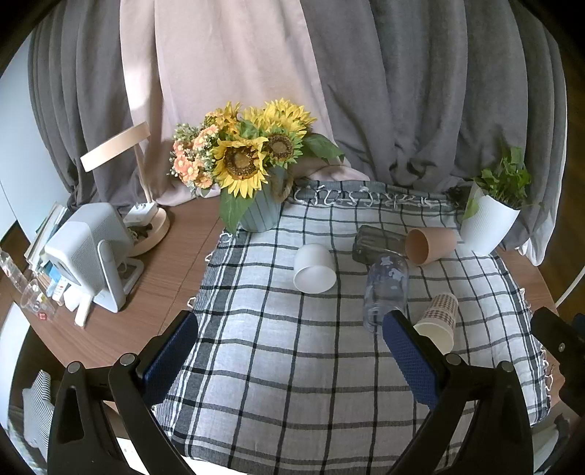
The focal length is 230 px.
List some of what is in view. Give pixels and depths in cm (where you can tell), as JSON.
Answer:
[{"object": "green plant", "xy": [491, 215]}, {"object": "dark grey glass", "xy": [373, 243]}, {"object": "white cup", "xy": [313, 268], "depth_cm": 33.8}, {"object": "tan cup", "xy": [430, 244], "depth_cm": 35.7}, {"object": "checked paper cup", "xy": [438, 321], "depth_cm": 24.3}, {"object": "checked cloth", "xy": [278, 365], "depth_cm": 28.8}]

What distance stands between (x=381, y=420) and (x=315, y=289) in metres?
0.235

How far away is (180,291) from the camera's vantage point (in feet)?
1.289

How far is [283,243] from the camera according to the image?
0.468m

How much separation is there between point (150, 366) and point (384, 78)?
1.751 feet

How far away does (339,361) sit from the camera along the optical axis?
11.28 inches

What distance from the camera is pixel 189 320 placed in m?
0.096

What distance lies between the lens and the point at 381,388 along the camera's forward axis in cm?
24.9

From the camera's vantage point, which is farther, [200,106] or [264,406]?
[200,106]

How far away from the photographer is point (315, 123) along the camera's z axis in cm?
45.9

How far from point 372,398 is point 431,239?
0.968ft

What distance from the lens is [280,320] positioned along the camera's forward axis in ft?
1.122

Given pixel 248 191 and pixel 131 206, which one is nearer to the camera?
pixel 248 191

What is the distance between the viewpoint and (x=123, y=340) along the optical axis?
309 mm

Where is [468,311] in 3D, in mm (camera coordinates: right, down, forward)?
(336, 119, 311)

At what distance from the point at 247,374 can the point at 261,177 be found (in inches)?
11.16

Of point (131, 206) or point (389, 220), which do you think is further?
point (131, 206)

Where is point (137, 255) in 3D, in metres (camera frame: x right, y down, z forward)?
(-0.383, 0.019, 0.470)
